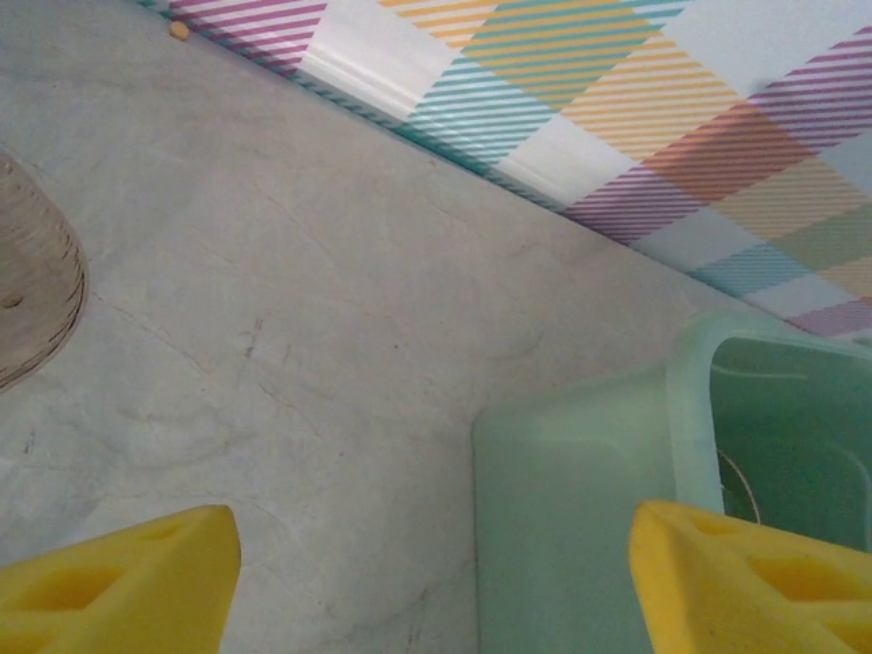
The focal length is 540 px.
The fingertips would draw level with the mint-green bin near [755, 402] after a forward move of two hundred sixty-four millimetres.
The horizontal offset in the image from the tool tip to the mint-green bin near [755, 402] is two hundred forty-five millimetres right.
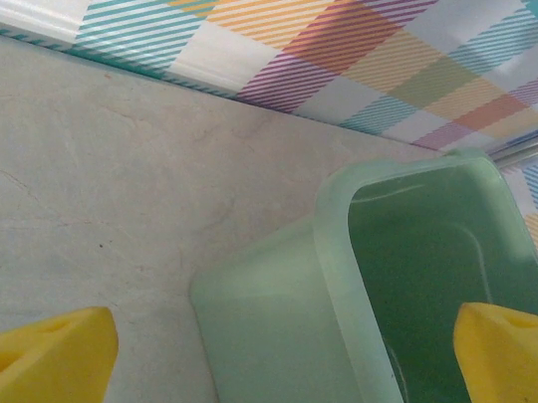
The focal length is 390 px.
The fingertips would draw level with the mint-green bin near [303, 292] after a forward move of ninety-five millimetres.
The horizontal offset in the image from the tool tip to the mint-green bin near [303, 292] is eleven millimetres right.
